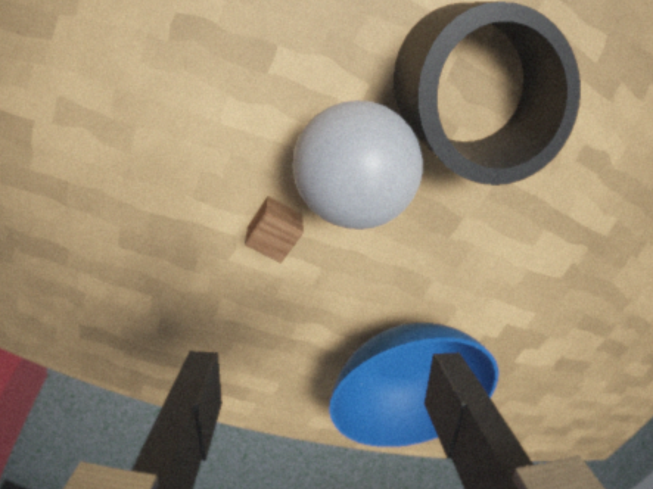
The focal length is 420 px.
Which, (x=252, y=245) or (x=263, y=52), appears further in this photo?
(x=252, y=245)

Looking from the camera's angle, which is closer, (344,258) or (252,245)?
(252,245)

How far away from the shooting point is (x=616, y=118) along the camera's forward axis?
242 mm

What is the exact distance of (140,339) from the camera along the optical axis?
0.998 ft

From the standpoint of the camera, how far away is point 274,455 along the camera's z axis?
67.01 inches

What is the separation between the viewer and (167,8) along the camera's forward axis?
18.8 centimetres

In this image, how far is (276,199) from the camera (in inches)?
9.99

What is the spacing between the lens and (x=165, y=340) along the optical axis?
12.07 inches

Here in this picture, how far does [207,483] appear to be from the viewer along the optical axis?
1.83 metres

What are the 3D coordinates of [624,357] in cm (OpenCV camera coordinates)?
(34.8, 13.1, 38.7)

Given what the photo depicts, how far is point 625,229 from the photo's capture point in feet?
0.96

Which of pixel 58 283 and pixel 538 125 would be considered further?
pixel 58 283

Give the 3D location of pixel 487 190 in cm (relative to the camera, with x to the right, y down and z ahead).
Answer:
(10.8, -3.5, 26.3)

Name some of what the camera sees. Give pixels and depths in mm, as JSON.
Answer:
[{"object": "bowl", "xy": [400, 383], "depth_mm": 347}, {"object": "cube", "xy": [274, 230], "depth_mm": 236}, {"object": "ball", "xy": [357, 165], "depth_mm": 179}]

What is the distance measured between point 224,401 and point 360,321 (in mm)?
148

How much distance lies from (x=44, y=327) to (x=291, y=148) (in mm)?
258

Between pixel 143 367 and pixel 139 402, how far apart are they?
1.39m

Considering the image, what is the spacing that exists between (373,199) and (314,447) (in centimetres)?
175.2
